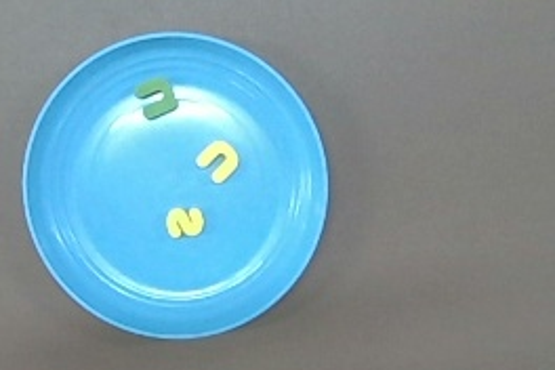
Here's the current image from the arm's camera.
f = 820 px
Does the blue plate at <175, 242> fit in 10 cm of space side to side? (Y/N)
N
